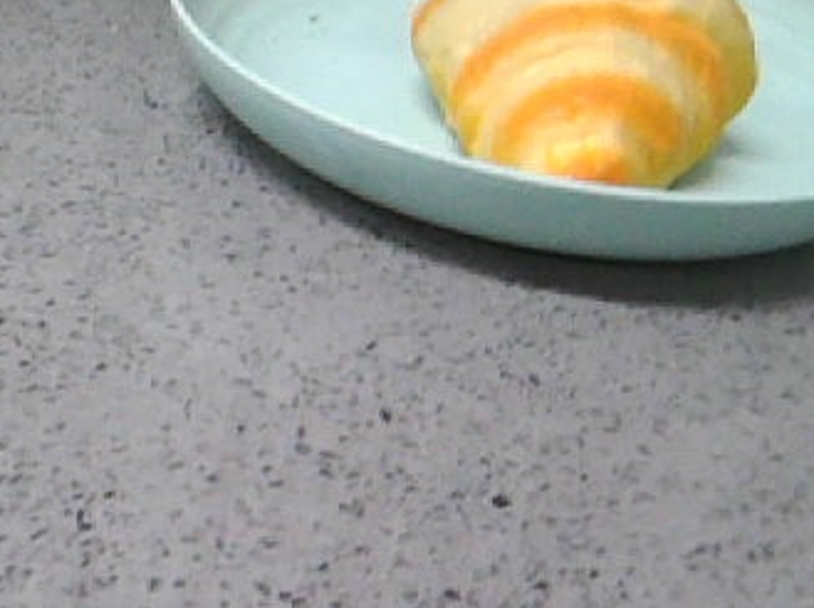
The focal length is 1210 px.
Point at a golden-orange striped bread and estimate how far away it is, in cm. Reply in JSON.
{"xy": [587, 53], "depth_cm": 27.1}
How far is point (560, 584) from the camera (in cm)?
19.3
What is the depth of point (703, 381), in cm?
24.3
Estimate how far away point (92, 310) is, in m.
0.236
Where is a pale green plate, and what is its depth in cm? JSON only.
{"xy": [300, 33], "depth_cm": 35.3}
